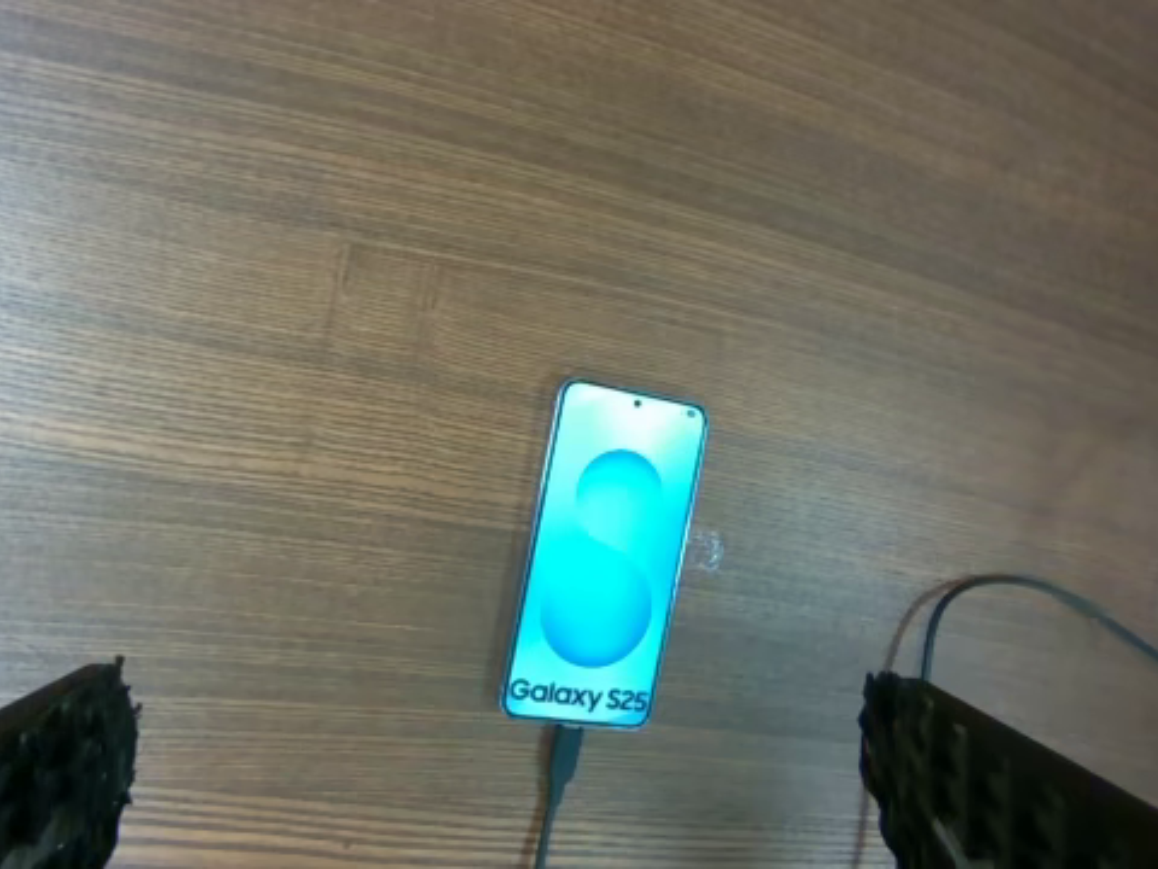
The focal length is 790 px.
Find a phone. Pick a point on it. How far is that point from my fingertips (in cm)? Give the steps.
Where the fingertips would meet: at (504, 713), depth ≈ 9.5 cm
Phone: at (626, 435), depth ≈ 33.9 cm
Ahead = object depth − fingertip depth = 33.9 − 9.5 = 24.4 cm
Right of the fingertips ≈ 5.0 cm
Down from the fingertips ≈ -3.4 cm
Straight-line distance = √(ahead² + right² + down²) = √(24.4² + 5.0² + (-3.4)²) = 25.1 cm
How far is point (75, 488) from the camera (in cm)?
28.8
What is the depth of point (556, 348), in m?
0.338
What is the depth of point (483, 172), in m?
0.326
